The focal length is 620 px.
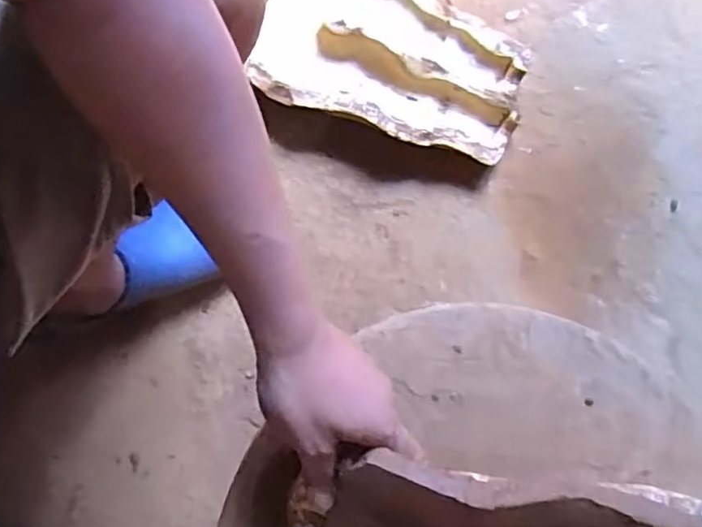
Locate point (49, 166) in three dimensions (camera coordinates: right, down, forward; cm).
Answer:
(-19.0, -6.2, 37.7)

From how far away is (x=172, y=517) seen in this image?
0.740 m

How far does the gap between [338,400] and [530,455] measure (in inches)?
7.40

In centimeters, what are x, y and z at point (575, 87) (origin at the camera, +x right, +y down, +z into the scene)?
(30.0, -23.9, 81.9)

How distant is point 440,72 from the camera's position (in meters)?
0.764

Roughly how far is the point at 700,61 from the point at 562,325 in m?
0.559

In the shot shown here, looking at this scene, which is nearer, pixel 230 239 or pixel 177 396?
pixel 230 239

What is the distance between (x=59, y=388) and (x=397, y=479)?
0.487 m

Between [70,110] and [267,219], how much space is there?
14.3cm

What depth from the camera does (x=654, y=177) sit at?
81.0cm

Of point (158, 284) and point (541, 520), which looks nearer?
point (541, 520)

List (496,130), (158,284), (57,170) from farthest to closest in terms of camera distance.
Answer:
1. (496,130)
2. (158,284)
3. (57,170)

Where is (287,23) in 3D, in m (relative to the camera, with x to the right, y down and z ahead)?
(-0.082, -0.309, 0.755)

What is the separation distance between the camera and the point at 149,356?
2.441ft

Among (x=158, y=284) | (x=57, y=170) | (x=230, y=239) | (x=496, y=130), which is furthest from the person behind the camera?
(x=496, y=130)

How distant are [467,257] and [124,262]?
0.407 meters

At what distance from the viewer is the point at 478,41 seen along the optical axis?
0.770 meters

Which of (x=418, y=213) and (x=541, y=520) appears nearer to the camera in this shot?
(x=541, y=520)

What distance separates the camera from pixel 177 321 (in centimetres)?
75.2

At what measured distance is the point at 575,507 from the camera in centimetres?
40.6

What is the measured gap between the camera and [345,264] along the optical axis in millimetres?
777

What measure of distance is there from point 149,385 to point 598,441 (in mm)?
488

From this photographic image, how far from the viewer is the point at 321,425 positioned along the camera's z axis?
37.8cm
